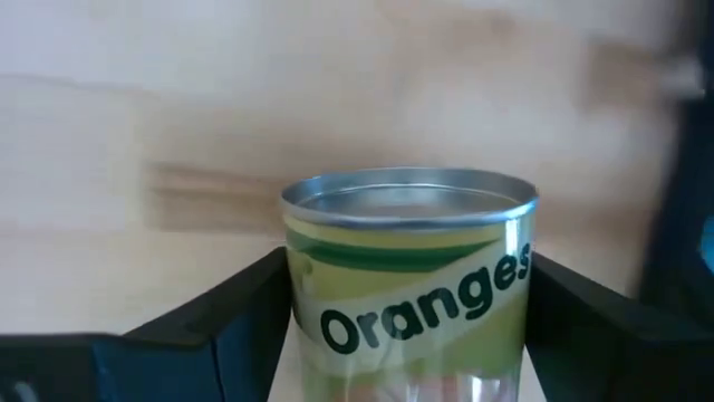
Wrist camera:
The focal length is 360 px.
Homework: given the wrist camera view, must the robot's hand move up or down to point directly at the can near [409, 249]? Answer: up
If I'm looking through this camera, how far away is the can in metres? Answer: 0.068 metres
